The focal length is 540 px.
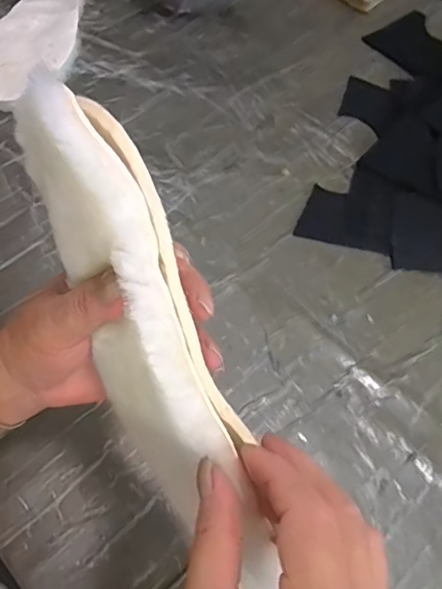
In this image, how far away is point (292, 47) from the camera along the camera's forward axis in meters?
0.645

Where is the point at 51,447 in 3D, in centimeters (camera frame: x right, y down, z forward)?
(-13.7, 12.1, 41.3)

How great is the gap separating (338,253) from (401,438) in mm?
172

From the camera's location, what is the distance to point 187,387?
237 mm

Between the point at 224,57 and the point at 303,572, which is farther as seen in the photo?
the point at 224,57

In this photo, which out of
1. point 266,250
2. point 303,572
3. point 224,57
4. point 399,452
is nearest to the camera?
point 303,572

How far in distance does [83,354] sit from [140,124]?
0.370 meters

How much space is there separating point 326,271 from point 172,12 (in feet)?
1.203

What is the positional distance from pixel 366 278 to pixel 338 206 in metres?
0.081

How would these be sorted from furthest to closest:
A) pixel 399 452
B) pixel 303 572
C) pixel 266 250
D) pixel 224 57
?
pixel 224 57
pixel 266 250
pixel 399 452
pixel 303 572

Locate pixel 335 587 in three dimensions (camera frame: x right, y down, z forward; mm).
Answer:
(36, 97, 192)

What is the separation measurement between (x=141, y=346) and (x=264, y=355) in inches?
10.20

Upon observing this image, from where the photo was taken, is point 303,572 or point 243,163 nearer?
point 303,572

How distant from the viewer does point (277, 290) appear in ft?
1.660

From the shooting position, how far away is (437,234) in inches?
21.32

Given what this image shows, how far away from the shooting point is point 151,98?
58.3cm

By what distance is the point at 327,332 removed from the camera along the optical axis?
494mm

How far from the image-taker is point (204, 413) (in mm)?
240

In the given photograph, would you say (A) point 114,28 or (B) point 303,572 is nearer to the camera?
(B) point 303,572

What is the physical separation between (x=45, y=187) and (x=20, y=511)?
0.912 feet

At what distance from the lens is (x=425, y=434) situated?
46.6cm

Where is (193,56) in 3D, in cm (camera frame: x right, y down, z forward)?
(-3.6, -27.6, 61.2)

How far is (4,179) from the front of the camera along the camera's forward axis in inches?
20.05
